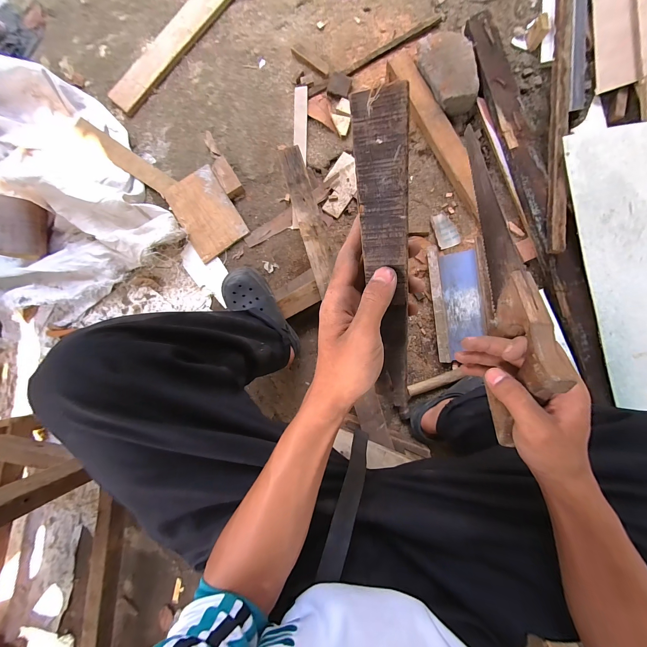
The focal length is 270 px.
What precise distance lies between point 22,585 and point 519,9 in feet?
7.297

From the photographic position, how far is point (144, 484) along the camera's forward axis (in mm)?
285

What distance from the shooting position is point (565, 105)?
662 millimetres

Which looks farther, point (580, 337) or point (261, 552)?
point (580, 337)

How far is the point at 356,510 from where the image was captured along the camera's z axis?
31.8 centimetres

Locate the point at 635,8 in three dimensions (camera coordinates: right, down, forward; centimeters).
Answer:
(75.6, -76.4, 66.1)

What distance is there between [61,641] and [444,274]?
1521 millimetres

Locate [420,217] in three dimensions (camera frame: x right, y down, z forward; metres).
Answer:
(0.275, -0.301, 0.775)

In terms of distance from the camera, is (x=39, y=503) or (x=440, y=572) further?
(x=39, y=503)

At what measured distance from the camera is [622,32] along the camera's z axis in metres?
0.683

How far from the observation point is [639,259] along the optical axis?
0.627 metres

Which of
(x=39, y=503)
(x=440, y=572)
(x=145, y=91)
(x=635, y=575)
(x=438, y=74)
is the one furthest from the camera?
(x=145, y=91)

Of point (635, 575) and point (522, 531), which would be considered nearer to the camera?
point (635, 575)

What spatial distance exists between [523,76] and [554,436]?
3.410 ft

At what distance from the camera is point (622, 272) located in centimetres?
62.4

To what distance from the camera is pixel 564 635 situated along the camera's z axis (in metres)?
0.291

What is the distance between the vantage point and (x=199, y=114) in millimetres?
887

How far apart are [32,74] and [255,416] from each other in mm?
1296

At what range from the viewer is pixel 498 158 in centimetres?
73.4

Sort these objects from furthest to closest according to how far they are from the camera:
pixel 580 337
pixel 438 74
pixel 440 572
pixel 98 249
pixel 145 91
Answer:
1. pixel 145 91
2. pixel 98 249
3. pixel 438 74
4. pixel 580 337
5. pixel 440 572

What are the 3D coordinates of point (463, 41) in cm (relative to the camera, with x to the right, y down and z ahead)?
(36.3, -73.2, 70.8)

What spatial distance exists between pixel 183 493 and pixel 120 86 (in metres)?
1.265

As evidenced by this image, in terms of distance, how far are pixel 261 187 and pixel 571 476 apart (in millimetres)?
913
